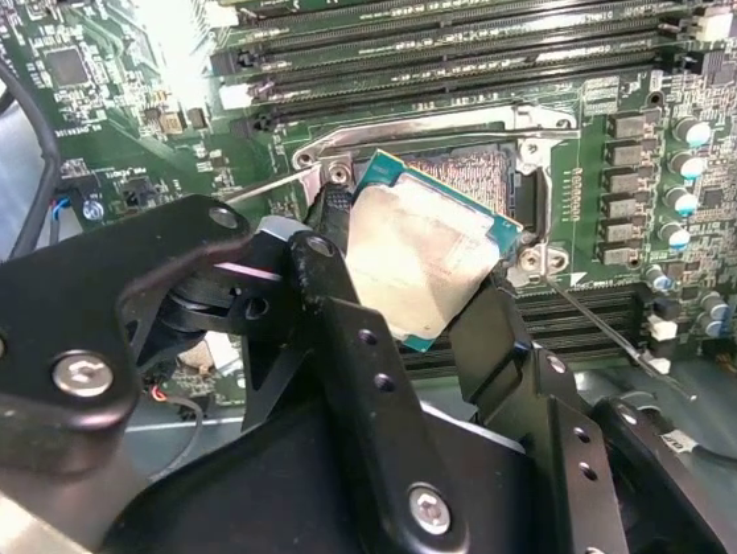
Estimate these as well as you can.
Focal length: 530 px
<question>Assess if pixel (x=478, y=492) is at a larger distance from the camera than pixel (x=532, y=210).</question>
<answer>nope</answer>
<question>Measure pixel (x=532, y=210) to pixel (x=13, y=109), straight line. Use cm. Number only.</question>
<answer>20.3</answer>
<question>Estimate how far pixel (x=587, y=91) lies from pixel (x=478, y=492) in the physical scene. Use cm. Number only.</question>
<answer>15.3</answer>
